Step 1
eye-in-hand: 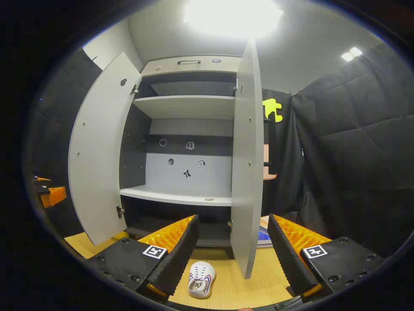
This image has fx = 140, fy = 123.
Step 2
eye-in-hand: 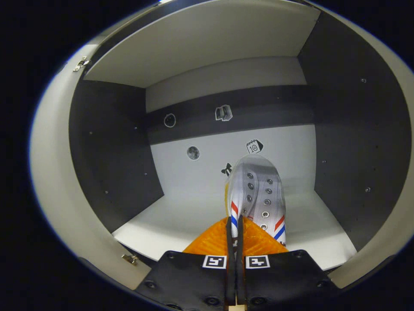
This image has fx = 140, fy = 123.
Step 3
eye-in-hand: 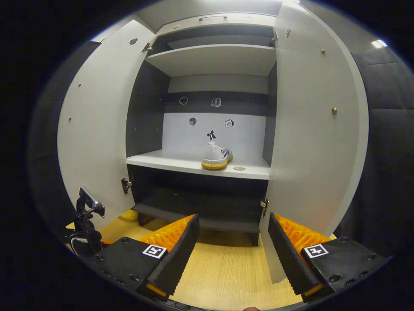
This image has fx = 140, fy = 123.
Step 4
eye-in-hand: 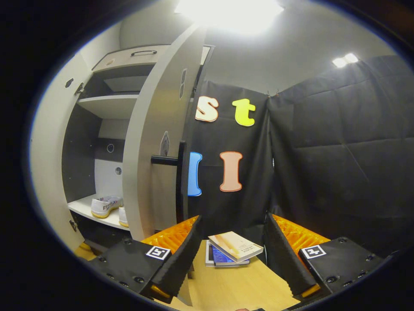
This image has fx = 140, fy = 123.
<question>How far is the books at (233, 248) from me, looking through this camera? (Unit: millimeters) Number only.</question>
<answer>557</answer>
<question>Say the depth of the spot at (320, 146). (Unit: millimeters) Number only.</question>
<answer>502</answer>
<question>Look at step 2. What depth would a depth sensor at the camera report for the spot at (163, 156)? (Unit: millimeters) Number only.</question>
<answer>424</answer>
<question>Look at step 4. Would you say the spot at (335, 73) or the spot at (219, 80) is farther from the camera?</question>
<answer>spot at (219, 80)</answer>
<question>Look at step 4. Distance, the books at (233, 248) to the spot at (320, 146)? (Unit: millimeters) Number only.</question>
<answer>746</answer>
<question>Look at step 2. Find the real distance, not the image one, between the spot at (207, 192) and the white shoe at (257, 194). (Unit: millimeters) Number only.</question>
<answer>274</answer>
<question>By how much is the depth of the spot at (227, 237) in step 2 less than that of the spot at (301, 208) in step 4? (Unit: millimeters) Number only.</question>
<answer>478</answer>
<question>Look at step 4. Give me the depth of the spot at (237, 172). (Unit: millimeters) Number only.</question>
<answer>954</answer>
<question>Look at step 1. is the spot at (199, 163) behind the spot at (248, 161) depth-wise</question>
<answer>Yes.</answer>
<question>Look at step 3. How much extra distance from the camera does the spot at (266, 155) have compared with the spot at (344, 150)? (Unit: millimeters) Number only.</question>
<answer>424</answer>
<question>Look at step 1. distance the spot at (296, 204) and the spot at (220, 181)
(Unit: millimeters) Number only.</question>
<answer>743</answer>
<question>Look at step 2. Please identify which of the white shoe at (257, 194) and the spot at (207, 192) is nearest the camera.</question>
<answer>white shoe at (257, 194)</answer>
